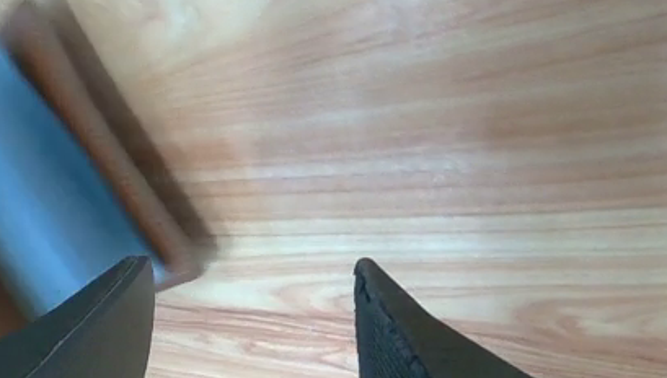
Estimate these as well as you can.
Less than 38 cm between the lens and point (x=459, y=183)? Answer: yes
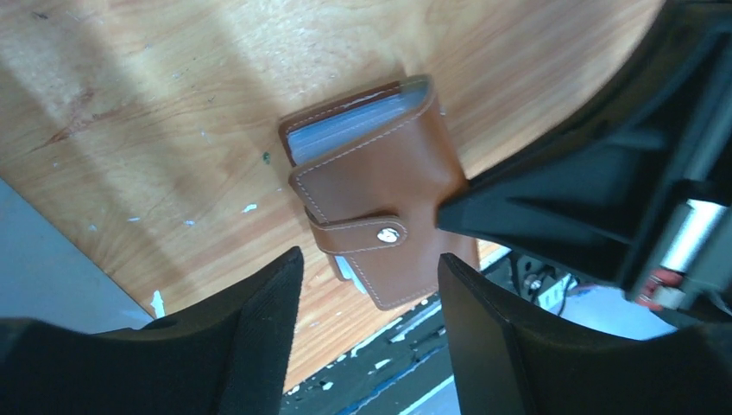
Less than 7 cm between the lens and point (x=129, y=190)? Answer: no
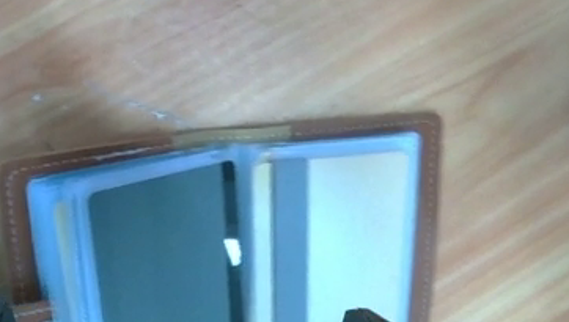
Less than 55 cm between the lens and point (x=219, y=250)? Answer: yes
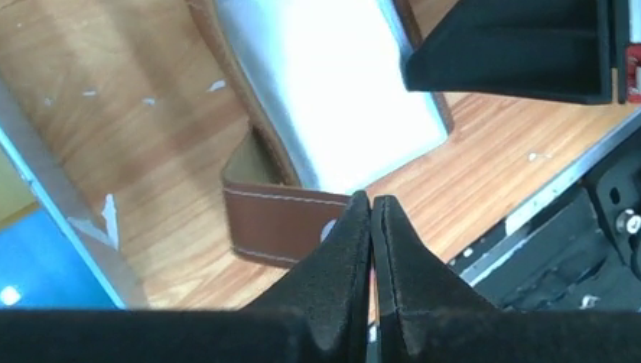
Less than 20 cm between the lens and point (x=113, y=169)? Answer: no
